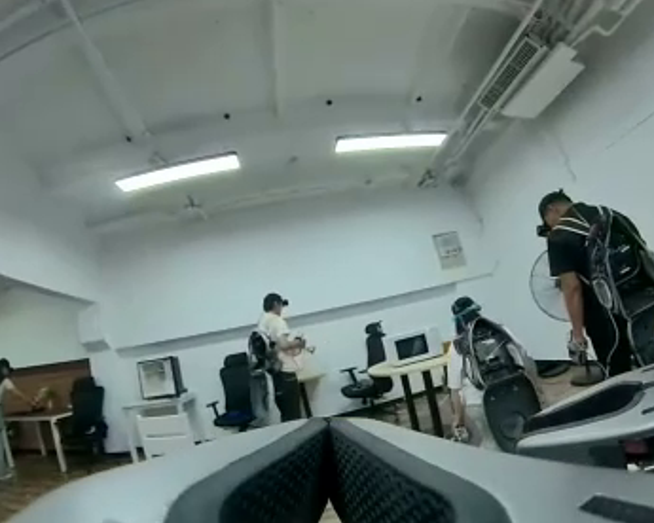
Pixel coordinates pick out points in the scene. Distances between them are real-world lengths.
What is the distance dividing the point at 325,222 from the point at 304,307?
1.164 metres

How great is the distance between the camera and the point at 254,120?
269.3 centimetres

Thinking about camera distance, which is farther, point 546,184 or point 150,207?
point 150,207

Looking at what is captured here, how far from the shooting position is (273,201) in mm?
3788

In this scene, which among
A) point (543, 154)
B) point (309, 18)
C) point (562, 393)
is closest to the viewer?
point (309, 18)

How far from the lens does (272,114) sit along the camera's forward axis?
2.726 m

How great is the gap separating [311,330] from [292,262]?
0.897 meters

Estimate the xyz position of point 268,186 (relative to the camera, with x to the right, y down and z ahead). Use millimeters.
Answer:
(-729, -942, 3502)

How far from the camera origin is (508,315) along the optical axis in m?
3.669

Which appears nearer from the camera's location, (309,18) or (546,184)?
(309,18)

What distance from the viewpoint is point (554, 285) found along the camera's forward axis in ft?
8.035

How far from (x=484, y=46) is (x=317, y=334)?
3.639 meters

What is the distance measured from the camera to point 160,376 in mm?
2845

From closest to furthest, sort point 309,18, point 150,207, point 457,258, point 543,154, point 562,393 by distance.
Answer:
point 309,18 → point 562,393 → point 543,154 → point 150,207 → point 457,258

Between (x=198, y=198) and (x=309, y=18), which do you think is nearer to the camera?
(x=309, y=18)

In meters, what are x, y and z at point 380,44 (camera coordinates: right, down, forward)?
(0.465, -1.897, 2.177)

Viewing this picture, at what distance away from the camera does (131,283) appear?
3.289 metres

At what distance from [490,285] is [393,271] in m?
1.541

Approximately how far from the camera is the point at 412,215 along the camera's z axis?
399.9 centimetres

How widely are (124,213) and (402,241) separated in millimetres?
3695

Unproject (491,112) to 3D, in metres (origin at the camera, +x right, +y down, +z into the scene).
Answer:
(1.682, -1.541, 2.565)

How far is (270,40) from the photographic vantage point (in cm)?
196.8

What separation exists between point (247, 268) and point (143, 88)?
7.454ft
